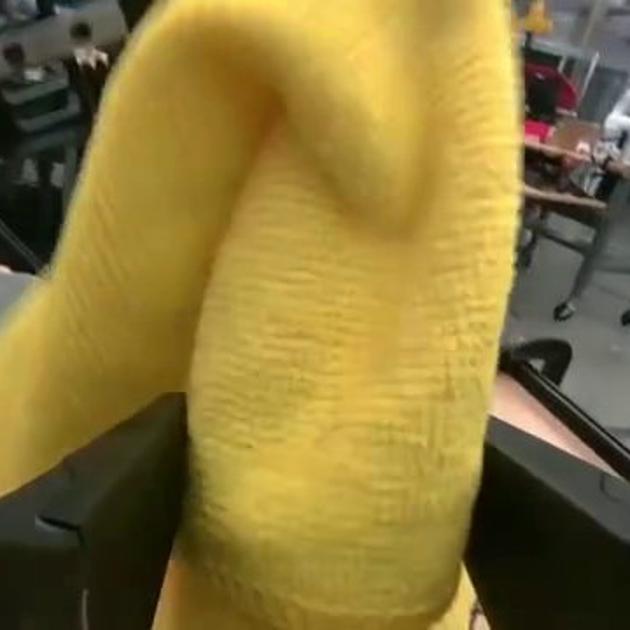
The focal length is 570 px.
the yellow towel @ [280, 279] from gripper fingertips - 0.04 m
